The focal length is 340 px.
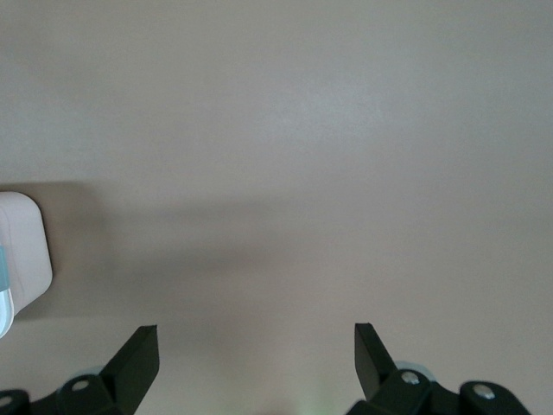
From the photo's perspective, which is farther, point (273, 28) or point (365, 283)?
point (365, 283)

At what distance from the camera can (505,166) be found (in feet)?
1.913

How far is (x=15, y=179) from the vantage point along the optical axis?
1.933ft

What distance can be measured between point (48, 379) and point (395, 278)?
0.705 meters

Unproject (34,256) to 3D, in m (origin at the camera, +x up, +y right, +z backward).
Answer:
(-0.080, -0.409, -0.556)

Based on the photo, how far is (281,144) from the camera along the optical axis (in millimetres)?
579

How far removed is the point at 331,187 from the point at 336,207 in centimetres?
3.9

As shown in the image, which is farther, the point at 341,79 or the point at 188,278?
the point at 188,278

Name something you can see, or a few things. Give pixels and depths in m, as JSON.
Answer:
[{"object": "box", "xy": [22, 246], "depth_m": 0.523}]

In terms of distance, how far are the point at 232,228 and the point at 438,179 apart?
0.376m

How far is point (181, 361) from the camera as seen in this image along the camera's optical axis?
0.651m

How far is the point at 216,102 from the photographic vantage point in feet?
1.860

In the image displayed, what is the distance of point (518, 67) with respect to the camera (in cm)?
55.5

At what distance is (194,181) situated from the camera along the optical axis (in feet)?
1.938

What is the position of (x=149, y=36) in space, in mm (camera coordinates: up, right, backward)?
(285, -215, -549)

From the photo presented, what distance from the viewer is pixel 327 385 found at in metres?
0.659

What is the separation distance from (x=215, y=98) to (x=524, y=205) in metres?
0.578
